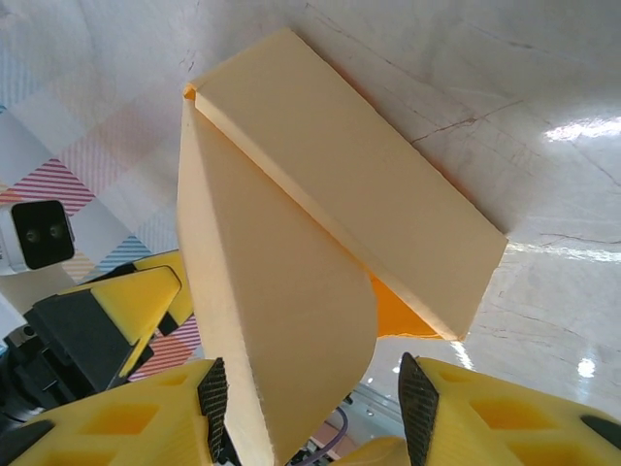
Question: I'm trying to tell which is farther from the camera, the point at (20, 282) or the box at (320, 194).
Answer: Looking at the point at (20, 282) and the box at (320, 194), the one further back is the point at (20, 282).

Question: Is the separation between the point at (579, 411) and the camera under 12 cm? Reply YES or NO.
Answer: YES

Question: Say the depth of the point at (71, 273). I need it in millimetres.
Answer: Seen from the camera, the point at (71, 273) lies at a depth of 636 mm.

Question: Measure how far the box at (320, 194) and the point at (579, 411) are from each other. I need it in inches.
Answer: The segment joining the box at (320, 194) and the point at (579, 411) has a length of 2.8 in.

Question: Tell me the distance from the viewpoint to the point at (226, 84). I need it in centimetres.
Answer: The point at (226, 84) sits 10.1 cm from the camera.

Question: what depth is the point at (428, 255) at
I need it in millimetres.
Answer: The camera sees the point at (428, 255) at a depth of 112 mm.

